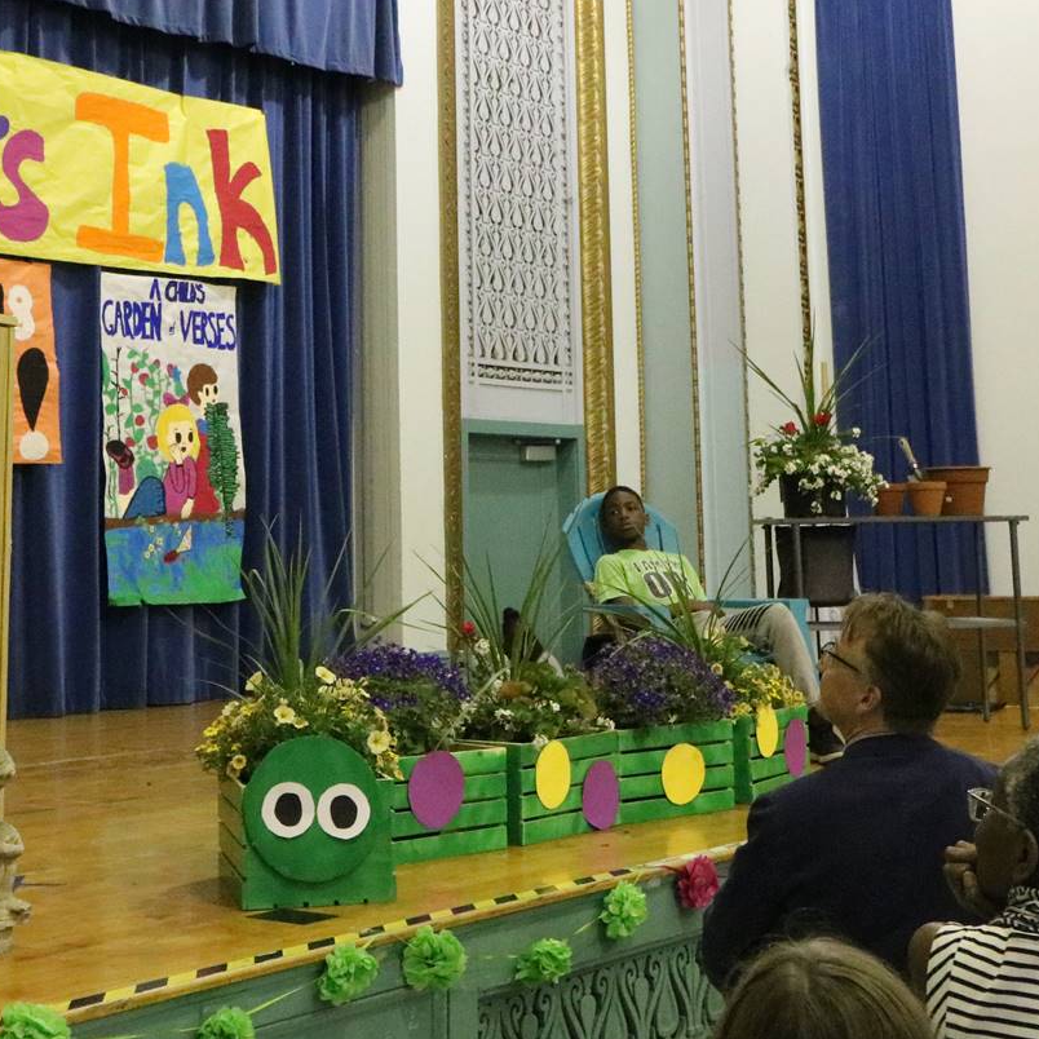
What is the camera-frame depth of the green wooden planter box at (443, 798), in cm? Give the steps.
Opposite edges: (444, 750), (444, 859)
True size across the view ≈ 21.8 cm
Size in the image = 859 − 750 = 109 px
Focal length ≈ 1800 px
Distance from the camera = focal length × true size ÷ size in the image = 1800 × 21.8 ÷ 109 = 360.0 cm
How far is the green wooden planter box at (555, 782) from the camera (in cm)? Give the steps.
Opposite edges: (507, 789), (619, 789)
True size across the view ≈ 23.2 cm
Size in the image = 619 − 507 = 112 px
Distance from the camera = focal length × true size ÷ size in the image = 1800 × 23.2 ÷ 112 = 372.9 cm
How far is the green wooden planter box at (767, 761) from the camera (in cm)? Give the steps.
Opposite edges: (750, 713), (750, 804)
True size across the view ≈ 21.7 cm
Size in the image = 804 − 713 = 91 px
Distance from the camera = focal length × true size ÷ size in the image = 1800 × 21.7 ÷ 91 = 429.2 cm
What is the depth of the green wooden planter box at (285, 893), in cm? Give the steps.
Opposite edges: (216, 849), (394, 849)
True size across the view ≈ 30.7 cm
Size in the image = 394 − 216 = 178 px
Distance from the camera = focal length × true size ÷ size in the image = 1800 × 30.7 ÷ 178 = 310.4 cm
